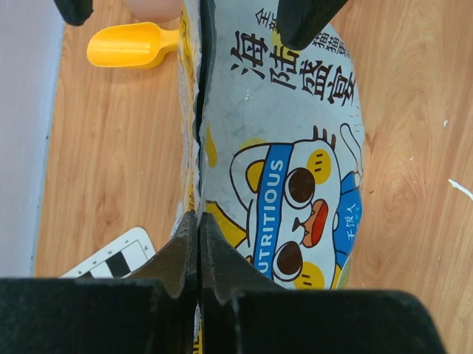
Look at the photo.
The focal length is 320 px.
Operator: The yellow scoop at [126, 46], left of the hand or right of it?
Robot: left
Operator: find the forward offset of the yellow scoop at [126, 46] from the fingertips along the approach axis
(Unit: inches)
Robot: about 13 inches
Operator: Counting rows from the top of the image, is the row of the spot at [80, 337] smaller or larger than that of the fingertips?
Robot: larger
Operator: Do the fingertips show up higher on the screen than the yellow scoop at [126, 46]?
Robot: no
